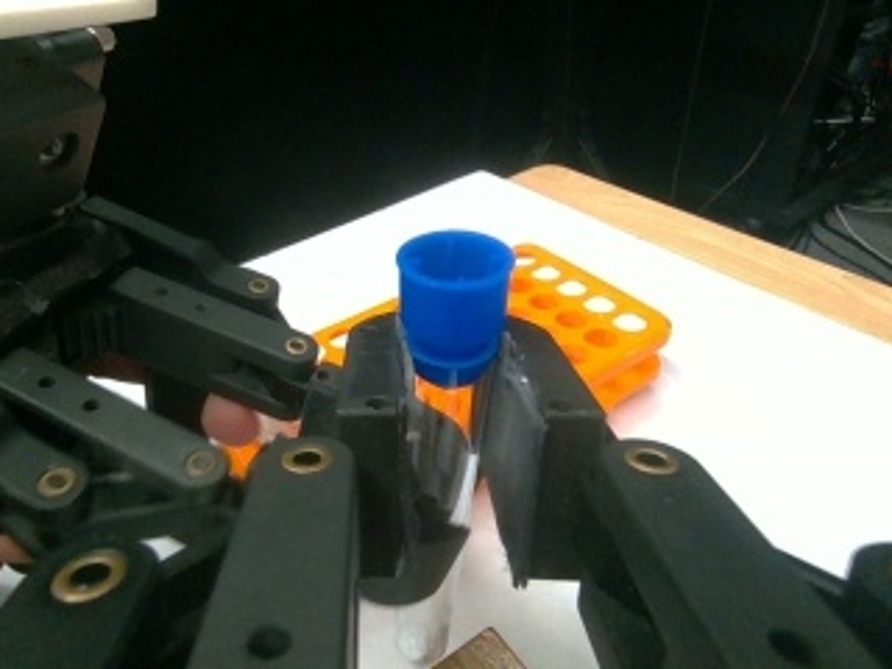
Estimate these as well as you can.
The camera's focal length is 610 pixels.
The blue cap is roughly 1.3 cm across.
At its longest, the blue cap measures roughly 2.0 cm.
